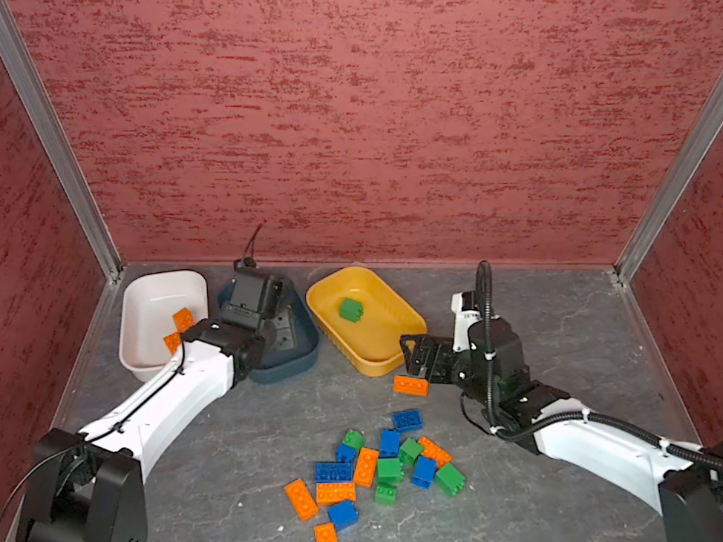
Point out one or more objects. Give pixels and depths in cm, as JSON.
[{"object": "green lego", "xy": [449, 477], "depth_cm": 89.9}, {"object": "blue lego", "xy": [404, 420], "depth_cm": 97.5}, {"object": "blue lego long", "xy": [324, 472], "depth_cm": 91.8}, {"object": "orange lego upright", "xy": [367, 457], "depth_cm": 94.2}, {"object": "orange lego", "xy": [442, 458], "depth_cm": 93.4}, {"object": "blue lego", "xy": [345, 514], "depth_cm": 87.8}]
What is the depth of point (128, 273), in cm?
125.2
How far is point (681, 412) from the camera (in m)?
1.063
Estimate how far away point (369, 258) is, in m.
1.265
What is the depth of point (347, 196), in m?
1.119
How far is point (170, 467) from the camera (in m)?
0.940
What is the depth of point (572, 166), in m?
1.062
